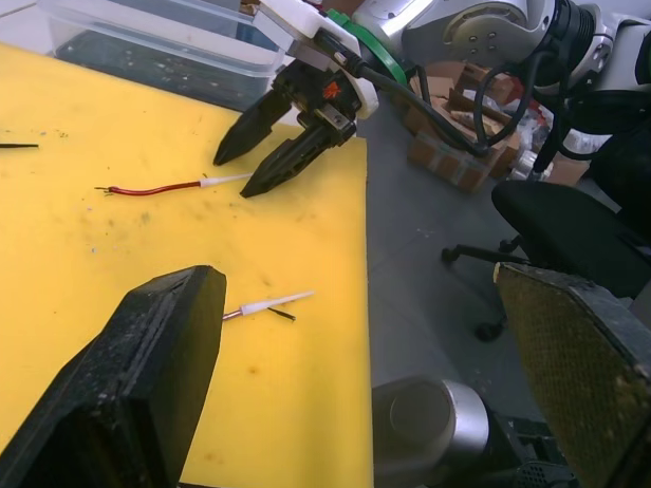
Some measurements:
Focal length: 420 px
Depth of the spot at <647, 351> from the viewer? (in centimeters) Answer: About 6.2 cm.
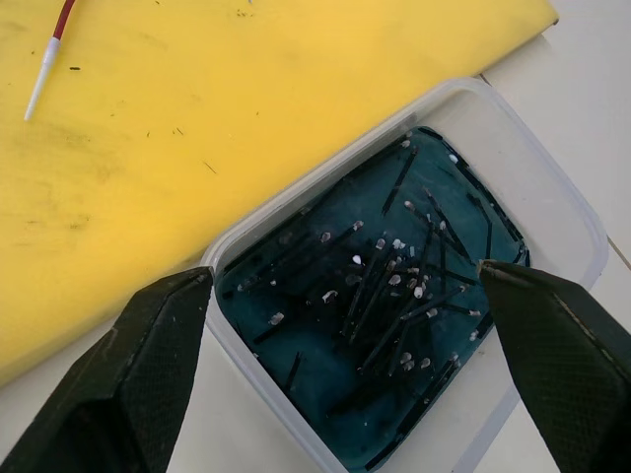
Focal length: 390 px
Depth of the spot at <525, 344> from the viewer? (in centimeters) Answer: About 8.2 cm.
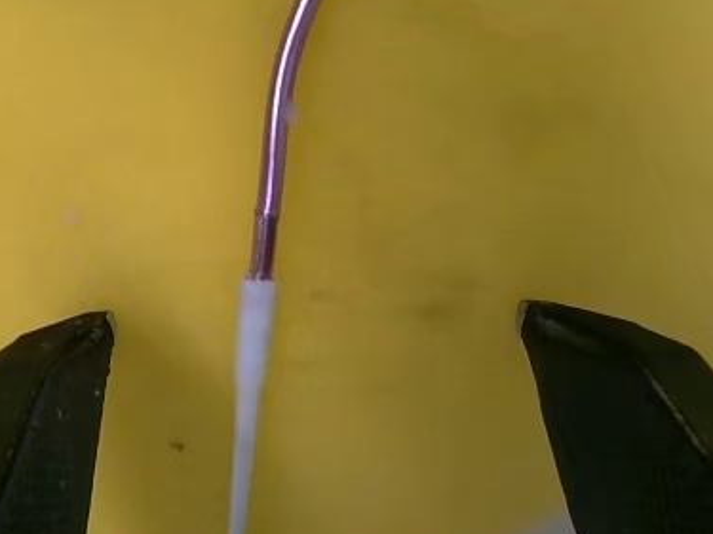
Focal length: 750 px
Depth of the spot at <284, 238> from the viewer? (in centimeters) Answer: About 9.9 cm.
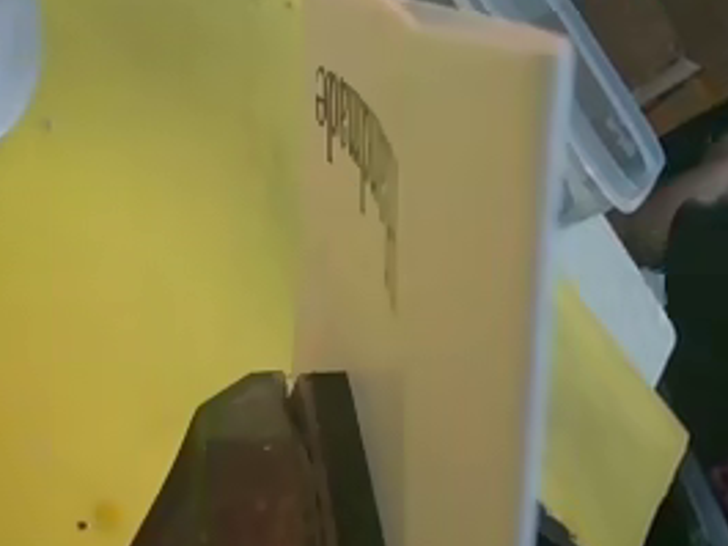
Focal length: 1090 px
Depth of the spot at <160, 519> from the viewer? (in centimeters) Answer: About 7.1 cm.
